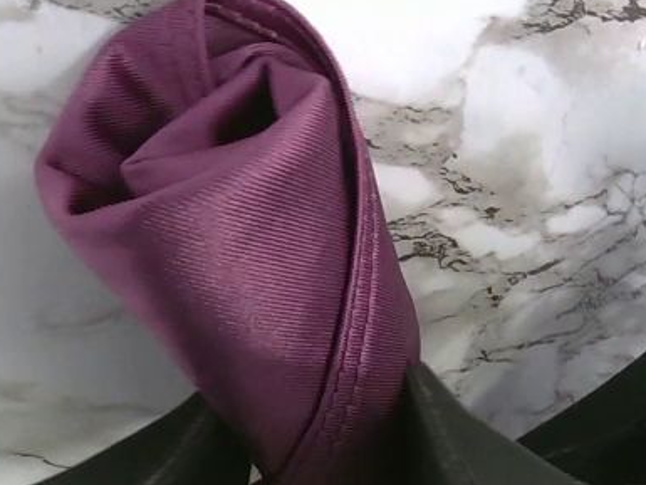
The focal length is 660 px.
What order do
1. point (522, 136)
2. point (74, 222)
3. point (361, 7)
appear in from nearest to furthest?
1. point (74, 222)
2. point (361, 7)
3. point (522, 136)

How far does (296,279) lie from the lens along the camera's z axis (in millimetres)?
108

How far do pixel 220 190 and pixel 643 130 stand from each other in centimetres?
14.1

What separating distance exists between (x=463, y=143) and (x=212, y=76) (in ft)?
0.222

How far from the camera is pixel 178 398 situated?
0.145m

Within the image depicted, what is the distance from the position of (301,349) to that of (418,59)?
0.068 metres

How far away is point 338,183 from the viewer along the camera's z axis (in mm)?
113

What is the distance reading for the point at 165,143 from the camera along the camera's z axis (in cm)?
10.6

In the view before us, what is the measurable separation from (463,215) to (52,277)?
0.096 meters

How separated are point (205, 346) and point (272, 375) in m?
0.012

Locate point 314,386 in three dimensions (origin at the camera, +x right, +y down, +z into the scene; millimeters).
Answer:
(-1, 26, 115)

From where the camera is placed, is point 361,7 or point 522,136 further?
point 522,136

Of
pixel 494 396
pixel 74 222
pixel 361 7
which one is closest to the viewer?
pixel 74 222

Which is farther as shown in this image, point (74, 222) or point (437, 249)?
point (437, 249)

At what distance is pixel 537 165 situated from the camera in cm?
17.1

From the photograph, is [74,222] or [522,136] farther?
[522,136]

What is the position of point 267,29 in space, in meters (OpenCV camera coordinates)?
(-0.010, -0.037, 0.118)

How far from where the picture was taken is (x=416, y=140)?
0.489 feet

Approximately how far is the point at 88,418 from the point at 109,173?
5.6 cm

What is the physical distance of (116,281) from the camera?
0.105 meters

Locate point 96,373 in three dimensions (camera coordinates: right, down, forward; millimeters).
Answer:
(-46, 27, 134)

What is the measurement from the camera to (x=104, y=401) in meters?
0.137

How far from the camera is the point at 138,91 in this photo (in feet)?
0.363
